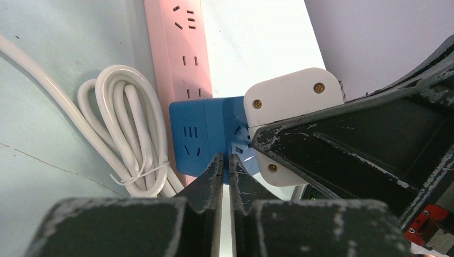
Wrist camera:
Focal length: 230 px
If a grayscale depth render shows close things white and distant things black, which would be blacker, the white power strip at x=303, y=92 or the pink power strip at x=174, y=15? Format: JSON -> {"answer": "the pink power strip"}
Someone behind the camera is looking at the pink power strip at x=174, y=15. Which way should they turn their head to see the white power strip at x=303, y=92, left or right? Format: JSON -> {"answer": "right"}
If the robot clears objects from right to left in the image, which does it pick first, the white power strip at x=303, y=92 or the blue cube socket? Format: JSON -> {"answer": "the white power strip"}
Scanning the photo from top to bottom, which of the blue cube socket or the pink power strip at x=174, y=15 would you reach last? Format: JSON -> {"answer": "the blue cube socket"}
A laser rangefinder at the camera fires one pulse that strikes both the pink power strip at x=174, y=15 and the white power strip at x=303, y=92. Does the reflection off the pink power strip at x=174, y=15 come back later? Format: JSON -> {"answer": "yes"}
